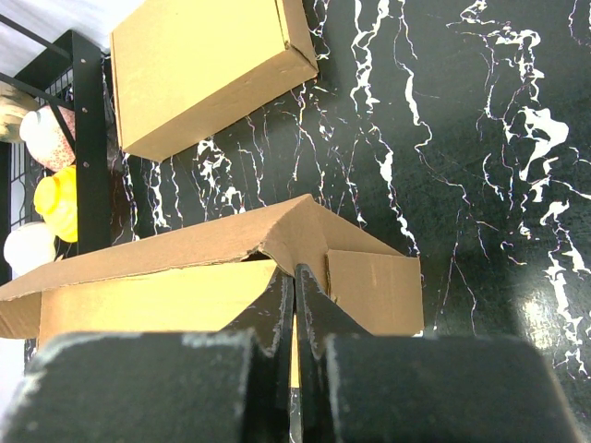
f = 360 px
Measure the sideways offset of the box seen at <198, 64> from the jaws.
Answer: 4.3 inches left.
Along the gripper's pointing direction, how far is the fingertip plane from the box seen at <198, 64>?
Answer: 12.2 inches.
